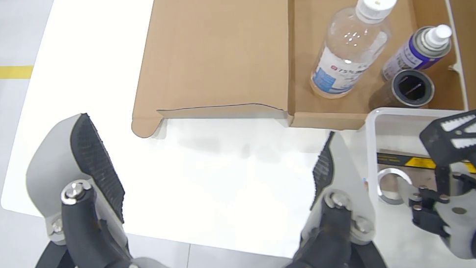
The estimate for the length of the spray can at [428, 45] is 10.7 centimeters.
